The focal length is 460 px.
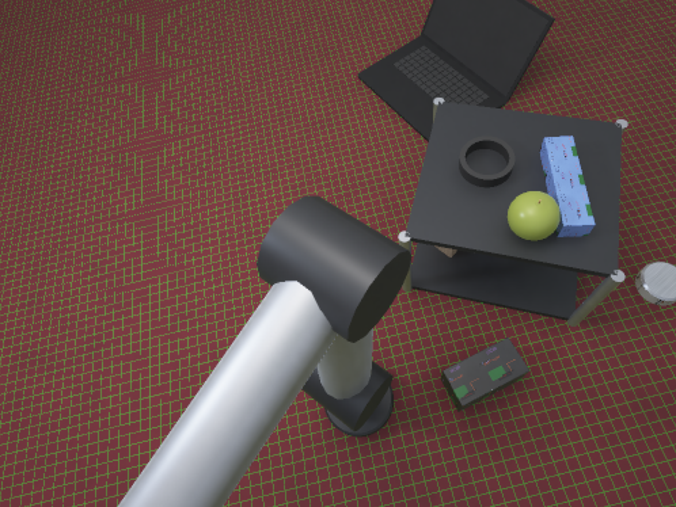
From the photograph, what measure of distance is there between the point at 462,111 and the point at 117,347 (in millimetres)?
872

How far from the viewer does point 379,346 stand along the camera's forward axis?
3.060 ft

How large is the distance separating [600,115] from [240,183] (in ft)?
3.005

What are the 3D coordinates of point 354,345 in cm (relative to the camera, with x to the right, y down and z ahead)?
(2.0, 10.2, 51.5)

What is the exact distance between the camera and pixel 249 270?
105.7 cm

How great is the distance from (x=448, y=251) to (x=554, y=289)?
0.744 feet

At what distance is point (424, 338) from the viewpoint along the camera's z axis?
925mm

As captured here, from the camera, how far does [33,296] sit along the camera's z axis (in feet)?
3.661

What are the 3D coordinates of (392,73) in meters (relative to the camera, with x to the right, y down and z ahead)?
(0.152, -0.495, 1.244)

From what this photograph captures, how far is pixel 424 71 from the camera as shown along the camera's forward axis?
48.43 inches

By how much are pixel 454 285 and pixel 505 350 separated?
7.32 inches

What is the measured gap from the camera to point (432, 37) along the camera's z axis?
1.265 m

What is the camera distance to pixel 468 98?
45.87 inches

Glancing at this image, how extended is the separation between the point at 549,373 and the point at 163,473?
2.358 ft

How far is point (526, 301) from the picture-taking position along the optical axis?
91.0cm

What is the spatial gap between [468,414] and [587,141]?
546 mm

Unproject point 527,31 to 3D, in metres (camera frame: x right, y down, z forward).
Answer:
(0.448, -0.525, 1.047)

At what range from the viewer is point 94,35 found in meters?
1.526
